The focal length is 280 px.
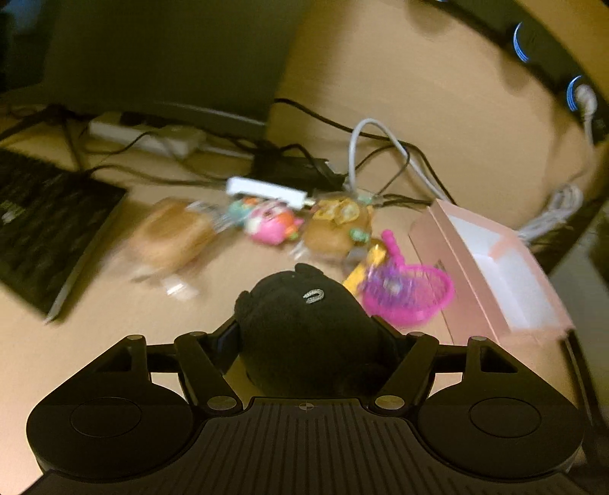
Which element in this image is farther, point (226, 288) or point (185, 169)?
point (185, 169)

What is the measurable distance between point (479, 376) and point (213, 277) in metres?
0.205

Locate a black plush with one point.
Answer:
(305, 328)

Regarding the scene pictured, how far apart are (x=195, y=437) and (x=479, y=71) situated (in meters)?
0.441

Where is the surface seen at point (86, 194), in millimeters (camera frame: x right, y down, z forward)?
(-183, -51, 188)

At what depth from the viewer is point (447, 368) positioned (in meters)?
0.085

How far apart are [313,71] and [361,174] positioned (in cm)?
16.2

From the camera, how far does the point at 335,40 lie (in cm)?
27.7

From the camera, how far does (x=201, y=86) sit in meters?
0.205

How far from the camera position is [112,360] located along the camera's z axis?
0.238 feet

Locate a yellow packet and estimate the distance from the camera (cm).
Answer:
(362, 274), 25.3 cm

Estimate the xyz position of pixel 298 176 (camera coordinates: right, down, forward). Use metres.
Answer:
(-0.006, -0.091, 0.325)

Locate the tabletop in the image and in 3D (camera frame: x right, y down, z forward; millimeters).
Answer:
(95,343), at (-143, 61, 153)

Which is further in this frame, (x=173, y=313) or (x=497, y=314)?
(x=497, y=314)

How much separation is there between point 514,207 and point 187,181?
0.502 metres

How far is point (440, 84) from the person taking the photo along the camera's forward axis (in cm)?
29.5

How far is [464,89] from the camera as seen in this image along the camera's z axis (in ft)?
0.959

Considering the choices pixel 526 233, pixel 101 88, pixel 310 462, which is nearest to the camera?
pixel 310 462

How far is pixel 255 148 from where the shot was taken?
36.5 cm

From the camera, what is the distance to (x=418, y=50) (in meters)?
0.270
